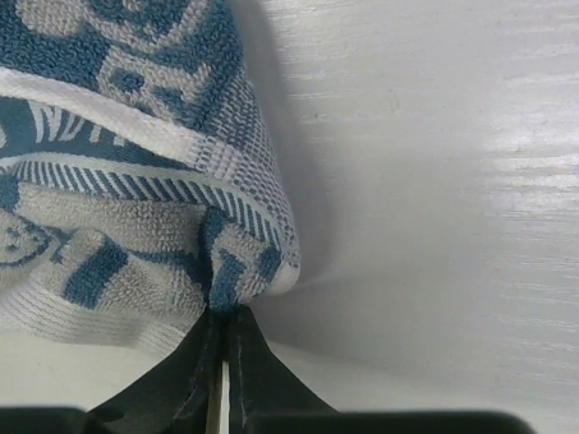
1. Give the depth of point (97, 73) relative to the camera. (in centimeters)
That's 11.2 cm.
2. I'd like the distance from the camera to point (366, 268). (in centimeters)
About 13.2 cm from the camera.
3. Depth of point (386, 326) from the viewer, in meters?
0.137 m.
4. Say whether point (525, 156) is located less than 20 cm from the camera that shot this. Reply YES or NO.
YES
